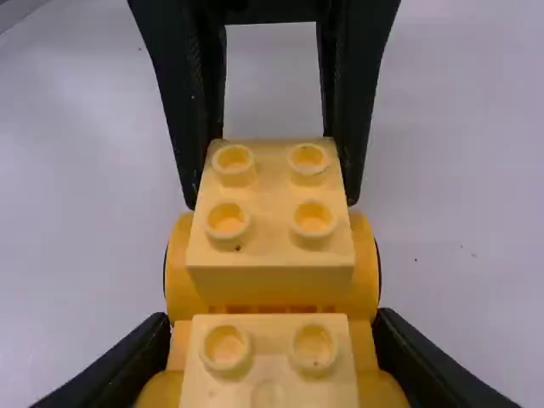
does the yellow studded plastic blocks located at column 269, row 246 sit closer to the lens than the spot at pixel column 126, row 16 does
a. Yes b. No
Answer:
a
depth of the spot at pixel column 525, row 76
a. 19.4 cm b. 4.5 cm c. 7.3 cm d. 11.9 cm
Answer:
a
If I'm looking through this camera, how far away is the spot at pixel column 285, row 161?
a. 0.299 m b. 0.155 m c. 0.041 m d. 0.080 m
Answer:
d
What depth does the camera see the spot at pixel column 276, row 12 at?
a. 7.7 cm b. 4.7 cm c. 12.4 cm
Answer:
c
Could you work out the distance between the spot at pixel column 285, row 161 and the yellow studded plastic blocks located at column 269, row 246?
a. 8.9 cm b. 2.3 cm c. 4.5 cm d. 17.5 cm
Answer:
b
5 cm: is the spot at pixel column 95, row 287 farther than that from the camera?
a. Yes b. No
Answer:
a
